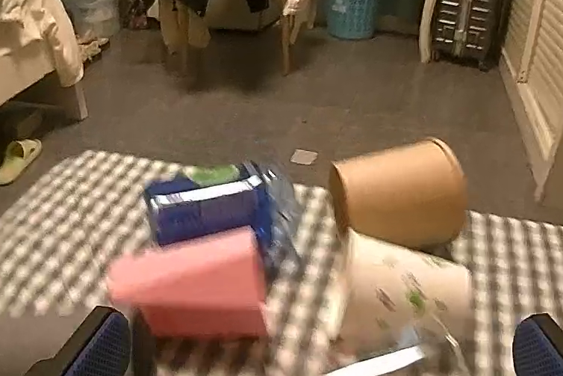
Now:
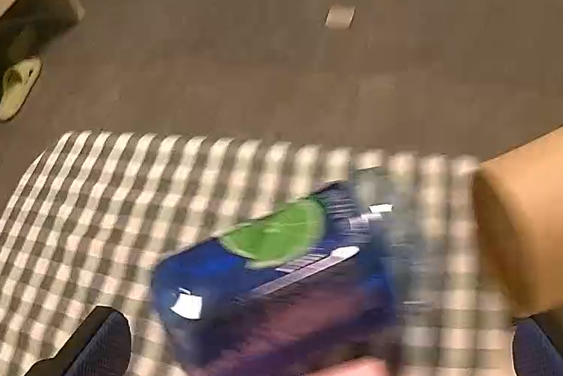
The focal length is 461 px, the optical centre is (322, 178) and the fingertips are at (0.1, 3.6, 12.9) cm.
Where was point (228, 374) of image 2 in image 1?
[173, 239]
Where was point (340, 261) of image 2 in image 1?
[244, 188]
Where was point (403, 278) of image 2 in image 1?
[284, 231]
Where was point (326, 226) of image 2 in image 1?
[239, 175]
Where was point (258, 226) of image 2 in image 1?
[204, 171]
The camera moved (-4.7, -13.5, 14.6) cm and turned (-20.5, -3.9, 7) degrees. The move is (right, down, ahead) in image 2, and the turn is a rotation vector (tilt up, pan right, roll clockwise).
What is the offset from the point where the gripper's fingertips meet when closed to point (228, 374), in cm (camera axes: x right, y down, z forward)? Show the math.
Same point in image 1: (173, 239)
Lens distortion: large, but it mostly cancels out here
Without the rotation = (173, 239) rotated by (20.5, 3.9, -7) degrees = (204, 89)
Shift in y = 89 − 374 = -285 px
Pixels from centre = 89 − 178 = -89 px
Depth = (focal length × move down − pixels from centre × move ahead) ÷ shift = (461 × (-13.5) − (-89) × 14.6) ÷ (-285) = (-6223.5 − (-1299.4)) ÷ (-285) = -4924.1 ÷ (-285) = 17.3 cm
Right of the camera ≈ -3.8 cm
Down from the camera ≈ 8.0 cm
Offset = (right, down, depth) − fingertips = (-3.8, 8.0, 17.3) − (0.1, 3.6, 12.9) = (-3.9, 4.4, 4.4) cm
Between the fingers? no
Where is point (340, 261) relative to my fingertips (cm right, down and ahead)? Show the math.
Same point in image 1: (244, 188)
Lens distortion: small
Without the rotation = (244, 188) rotated by (20.5, 3.9, -7) degrees = (264, 26)
Shift in y = 26 − 261 = -235 px
Pixels from centre = 26 − 178 = -152 px
Depth = (focal length × move down − pixels from centre × move ahead) ÷ shift = (461 × (-13.5) − (-152) × 14.6) ÷ (-235) = (-6223.5 − (-2219.2)) ÷ (-235) = -4004.3 ÷ (-235) = 17.0 cm
Right of the camera = (x − centre x) × depth ÷ focal length = (340 − 322) × 17.0 ÷ 461 = 0.7 cm
Down from the camera = (y − centre y) × depth ÷ focal length = (261 − 178) × 17.0 ÷ 461 = 3.1 cm
Offset = (right, down, depth) − fingertips = (0.7, 3.1, 17.0) − (0.1, 3.6, 12.9) = (0.6, -0.5, 4.1) cm
Between the fingers? no
